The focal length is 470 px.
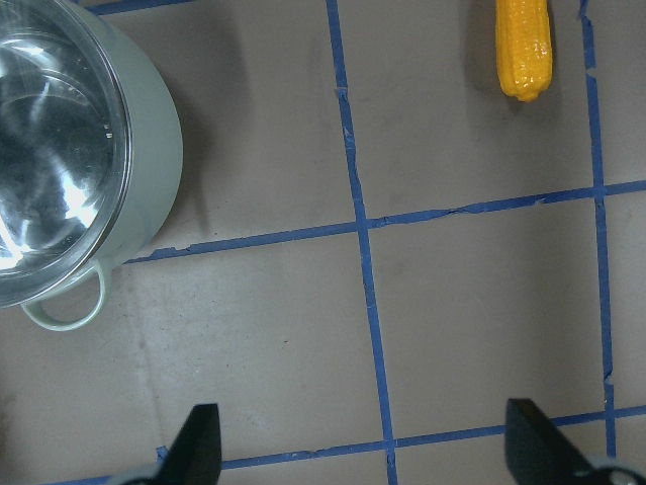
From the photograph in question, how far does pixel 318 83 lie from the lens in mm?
445

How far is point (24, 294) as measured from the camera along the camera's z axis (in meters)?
0.35

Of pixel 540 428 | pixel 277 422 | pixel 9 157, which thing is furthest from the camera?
pixel 277 422

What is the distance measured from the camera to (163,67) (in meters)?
0.45

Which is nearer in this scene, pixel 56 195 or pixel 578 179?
pixel 56 195

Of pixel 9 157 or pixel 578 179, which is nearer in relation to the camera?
pixel 9 157

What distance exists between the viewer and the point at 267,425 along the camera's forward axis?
1.636 ft

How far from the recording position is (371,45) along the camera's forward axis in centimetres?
43.9

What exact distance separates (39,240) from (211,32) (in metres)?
0.24

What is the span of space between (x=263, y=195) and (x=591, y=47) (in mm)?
343

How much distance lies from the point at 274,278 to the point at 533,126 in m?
0.29

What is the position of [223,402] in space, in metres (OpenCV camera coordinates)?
(-0.105, 0.169, 0.496)

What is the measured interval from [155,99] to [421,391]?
0.38m

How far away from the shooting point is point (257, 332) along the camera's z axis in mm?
483

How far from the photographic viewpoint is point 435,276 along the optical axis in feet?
1.55

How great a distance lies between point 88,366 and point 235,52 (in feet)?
1.16

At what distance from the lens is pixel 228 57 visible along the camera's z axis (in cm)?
44.3

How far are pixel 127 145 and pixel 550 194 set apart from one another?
383 millimetres

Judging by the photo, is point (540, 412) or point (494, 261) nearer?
point (540, 412)

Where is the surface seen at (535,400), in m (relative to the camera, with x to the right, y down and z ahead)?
(0.223, 0.166, 0.489)

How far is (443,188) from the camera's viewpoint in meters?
0.46

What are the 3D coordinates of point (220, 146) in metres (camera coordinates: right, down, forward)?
(-0.099, -0.094, 0.456)

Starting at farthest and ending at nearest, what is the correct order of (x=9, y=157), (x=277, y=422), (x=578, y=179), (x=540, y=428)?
(x=277, y=422), (x=578, y=179), (x=9, y=157), (x=540, y=428)
